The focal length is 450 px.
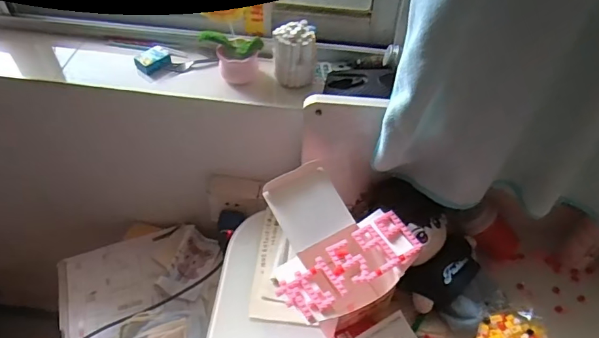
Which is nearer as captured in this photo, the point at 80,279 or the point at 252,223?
the point at 252,223

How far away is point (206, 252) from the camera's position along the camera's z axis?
84.2 cm

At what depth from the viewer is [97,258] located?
0.836 meters

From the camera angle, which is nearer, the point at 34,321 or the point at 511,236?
the point at 511,236

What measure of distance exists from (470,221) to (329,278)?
237 millimetres

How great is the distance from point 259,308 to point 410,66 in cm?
35.9

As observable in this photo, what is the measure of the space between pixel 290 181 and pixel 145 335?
34.7cm

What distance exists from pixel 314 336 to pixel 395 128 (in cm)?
28.1

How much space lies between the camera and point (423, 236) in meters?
0.573

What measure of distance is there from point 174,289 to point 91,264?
170mm

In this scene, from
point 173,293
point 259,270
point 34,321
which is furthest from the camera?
point 34,321

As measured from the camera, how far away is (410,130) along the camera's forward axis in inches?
20.50

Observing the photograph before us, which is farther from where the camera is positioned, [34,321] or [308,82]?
[34,321]

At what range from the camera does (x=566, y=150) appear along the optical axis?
0.536 meters

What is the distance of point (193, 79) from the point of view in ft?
2.174

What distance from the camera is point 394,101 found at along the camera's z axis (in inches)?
19.49

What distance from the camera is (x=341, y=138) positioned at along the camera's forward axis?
717 mm

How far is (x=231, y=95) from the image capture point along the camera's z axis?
653mm

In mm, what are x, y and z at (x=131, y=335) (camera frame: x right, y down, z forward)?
(-261, 259, 706)

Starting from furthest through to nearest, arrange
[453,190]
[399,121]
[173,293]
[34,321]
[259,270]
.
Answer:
[34,321] > [173,293] > [259,270] > [453,190] > [399,121]

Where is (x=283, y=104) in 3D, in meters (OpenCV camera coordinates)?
(-0.023, -0.094, 0.660)

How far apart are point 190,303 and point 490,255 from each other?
1.615 ft

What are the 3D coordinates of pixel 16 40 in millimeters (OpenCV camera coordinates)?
(-466, -211, 749)
